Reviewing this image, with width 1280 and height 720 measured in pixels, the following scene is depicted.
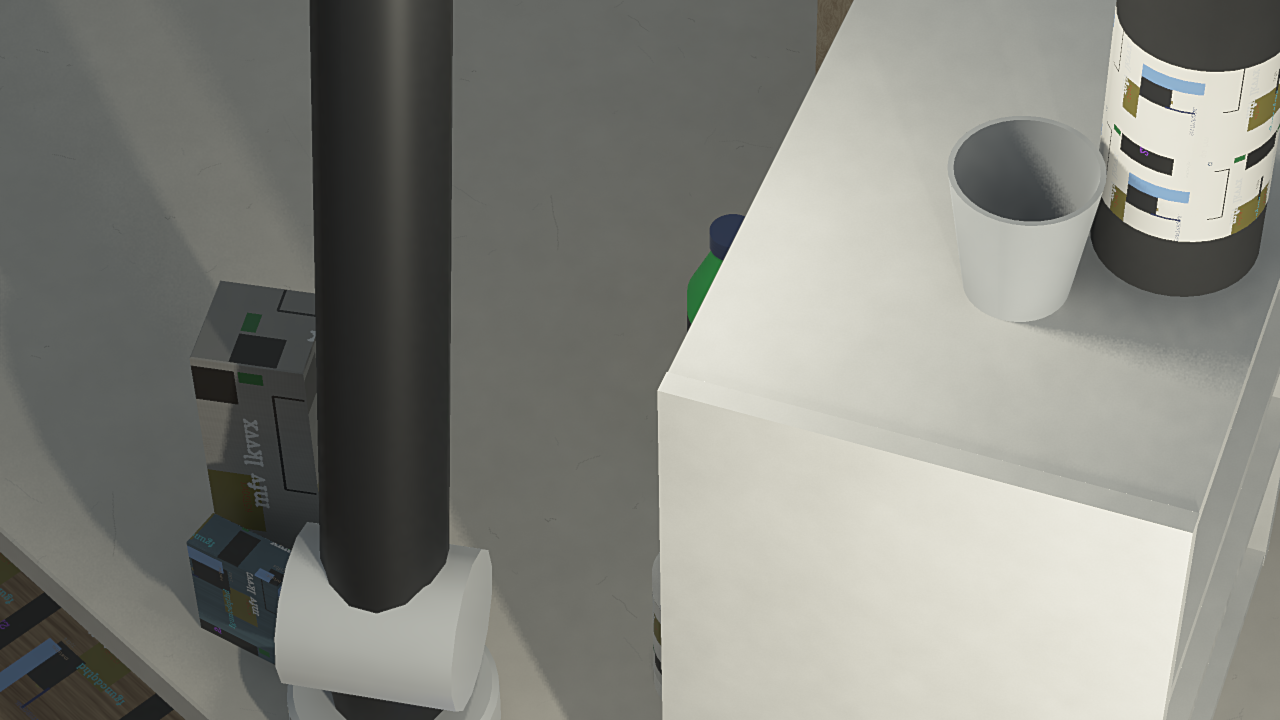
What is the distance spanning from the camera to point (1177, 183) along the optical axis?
1699mm

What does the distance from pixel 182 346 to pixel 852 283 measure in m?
0.724

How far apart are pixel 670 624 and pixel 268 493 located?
38.7cm

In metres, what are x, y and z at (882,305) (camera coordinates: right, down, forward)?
(0.124, -0.028, 1.755)

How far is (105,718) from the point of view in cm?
330.1

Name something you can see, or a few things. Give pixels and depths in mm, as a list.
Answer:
- box [260,408]: 2083 mm

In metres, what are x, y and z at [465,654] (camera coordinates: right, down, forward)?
(-0.104, 0.175, 2.040)

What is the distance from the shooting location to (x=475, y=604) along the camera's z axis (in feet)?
6.720

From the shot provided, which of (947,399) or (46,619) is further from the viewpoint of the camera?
(46,619)

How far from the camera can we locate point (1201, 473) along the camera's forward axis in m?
1.674

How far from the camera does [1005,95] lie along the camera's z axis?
186.1cm

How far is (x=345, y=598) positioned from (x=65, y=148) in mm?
611

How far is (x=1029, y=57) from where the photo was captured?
188.1cm

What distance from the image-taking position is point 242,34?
2.570 m

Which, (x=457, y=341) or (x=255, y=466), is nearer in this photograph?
(x=255, y=466)

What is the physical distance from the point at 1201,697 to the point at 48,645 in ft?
5.094

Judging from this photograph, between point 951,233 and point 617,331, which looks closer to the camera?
point 951,233

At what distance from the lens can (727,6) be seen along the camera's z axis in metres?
2.584
